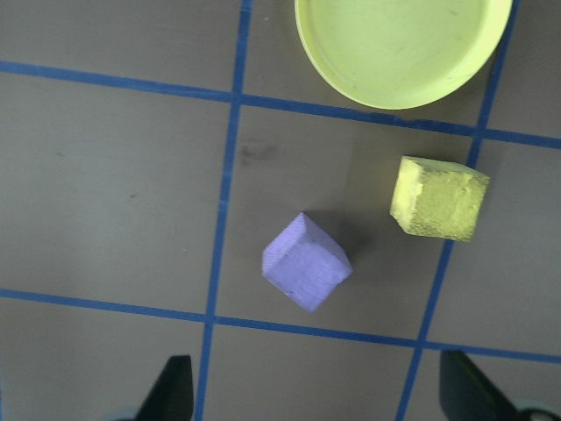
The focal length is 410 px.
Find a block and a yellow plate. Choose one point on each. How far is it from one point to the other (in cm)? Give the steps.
Block: at (304, 262), depth ≈ 37.0 cm
Yellow plate: at (392, 54), depth ≈ 37.2 cm
Gap in the image plane ≈ 20.7 cm
Depth gap = 37.2 − 37.0 = 0.2 cm
Total distance = √(gap in the image plane² + depth gap²) = √(20.7² + 0.2²) = 20.7 cm
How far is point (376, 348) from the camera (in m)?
0.462
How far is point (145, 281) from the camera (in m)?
0.441
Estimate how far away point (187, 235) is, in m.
0.426
